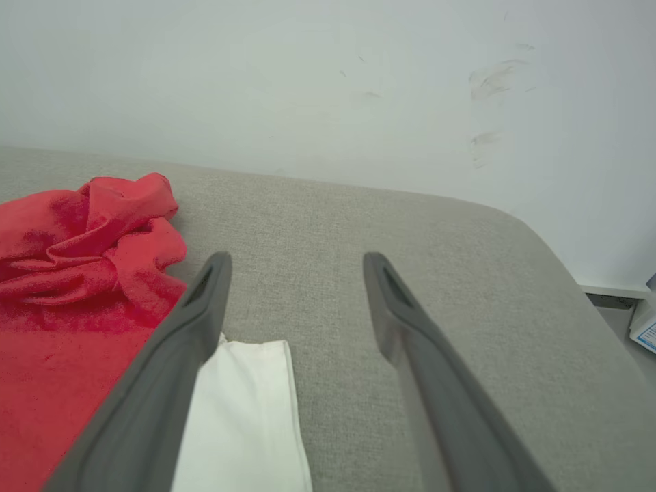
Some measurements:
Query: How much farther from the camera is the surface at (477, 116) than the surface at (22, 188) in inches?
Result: 10.0
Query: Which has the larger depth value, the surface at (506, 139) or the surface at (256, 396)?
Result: surface at (506, 139)
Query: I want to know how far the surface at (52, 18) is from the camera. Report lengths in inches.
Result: 18.4
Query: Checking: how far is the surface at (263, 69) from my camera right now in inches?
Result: 20.6
